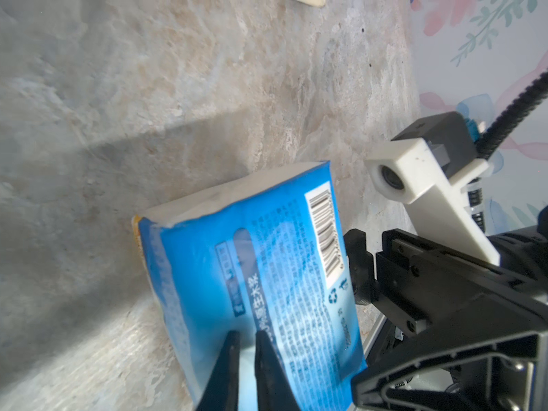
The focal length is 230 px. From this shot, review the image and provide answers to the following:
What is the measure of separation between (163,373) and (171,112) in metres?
0.140

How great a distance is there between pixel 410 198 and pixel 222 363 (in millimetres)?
132

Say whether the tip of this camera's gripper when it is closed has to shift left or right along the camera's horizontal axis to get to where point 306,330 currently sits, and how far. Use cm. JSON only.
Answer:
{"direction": "right", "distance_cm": 2.6}

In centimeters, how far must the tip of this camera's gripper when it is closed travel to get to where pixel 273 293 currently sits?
2.0

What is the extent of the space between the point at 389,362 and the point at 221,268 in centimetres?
9.6

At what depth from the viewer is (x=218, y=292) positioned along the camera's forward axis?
84 mm

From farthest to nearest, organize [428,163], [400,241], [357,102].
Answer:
1. [357,102]
2. [400,241]
3. [428,163]

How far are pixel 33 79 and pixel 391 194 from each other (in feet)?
0.643

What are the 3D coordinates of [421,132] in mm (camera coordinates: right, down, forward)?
(84, -39, 145)

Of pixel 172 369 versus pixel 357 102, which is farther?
pixel 357 102

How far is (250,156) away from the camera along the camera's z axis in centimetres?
17.0

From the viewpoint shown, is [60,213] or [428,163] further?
[428,163]

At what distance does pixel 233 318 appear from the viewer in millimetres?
88

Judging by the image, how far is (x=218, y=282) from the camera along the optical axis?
0.084m

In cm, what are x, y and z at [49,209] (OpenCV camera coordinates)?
(-9.8, 0.2, 8.9)

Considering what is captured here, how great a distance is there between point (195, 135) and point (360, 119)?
225 mm

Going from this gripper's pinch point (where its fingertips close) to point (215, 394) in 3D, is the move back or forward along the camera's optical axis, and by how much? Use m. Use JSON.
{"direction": "back", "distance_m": 0.033}

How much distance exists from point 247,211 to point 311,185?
0.038 metres

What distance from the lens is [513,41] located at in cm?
42.4

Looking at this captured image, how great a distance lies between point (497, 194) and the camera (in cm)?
50.8

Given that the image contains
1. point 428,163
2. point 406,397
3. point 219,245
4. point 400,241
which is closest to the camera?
point 219,245

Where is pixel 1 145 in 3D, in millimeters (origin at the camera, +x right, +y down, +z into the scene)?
(-108, -22, 79)

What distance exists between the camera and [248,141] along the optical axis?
169 mm

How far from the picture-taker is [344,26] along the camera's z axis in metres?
0.265

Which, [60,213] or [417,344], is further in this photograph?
[417,344]

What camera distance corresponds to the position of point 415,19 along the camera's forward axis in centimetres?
45.8

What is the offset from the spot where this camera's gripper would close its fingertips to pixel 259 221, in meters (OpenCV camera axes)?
(0.005, -0.046, 0.000)
